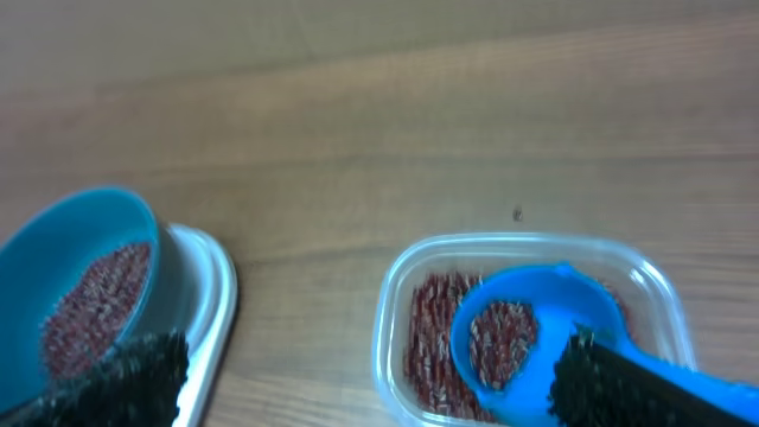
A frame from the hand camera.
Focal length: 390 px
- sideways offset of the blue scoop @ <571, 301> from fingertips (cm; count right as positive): 11.7
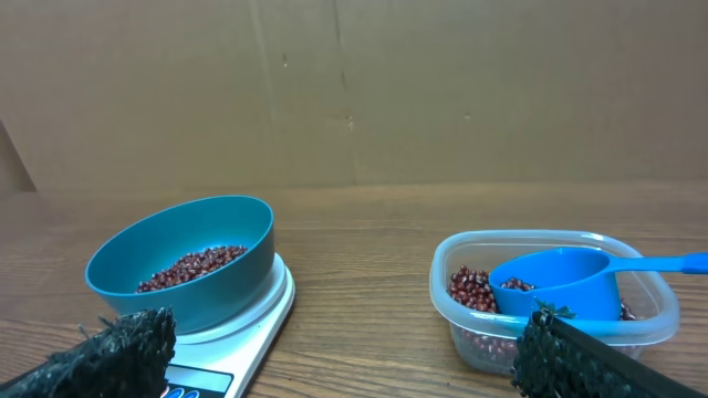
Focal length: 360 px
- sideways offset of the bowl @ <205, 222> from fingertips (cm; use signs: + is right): -17.1
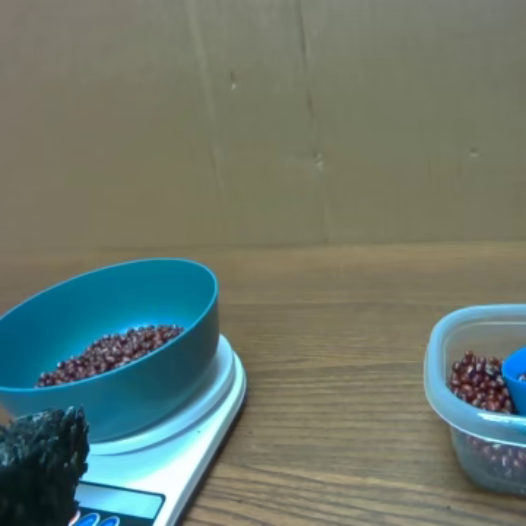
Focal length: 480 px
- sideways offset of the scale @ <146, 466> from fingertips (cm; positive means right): -11.5
